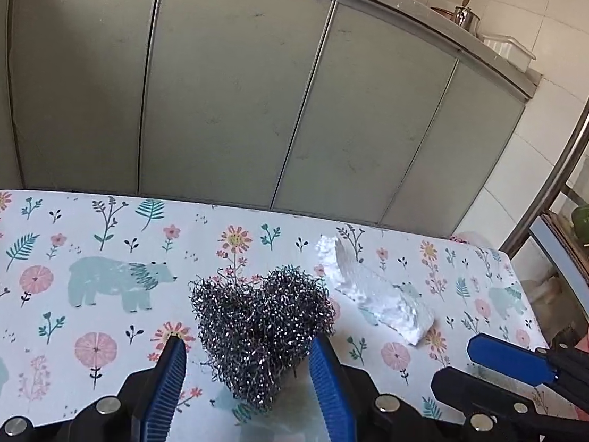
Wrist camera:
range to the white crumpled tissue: 20.0 centimetres
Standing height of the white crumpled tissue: 1.9 centimetres
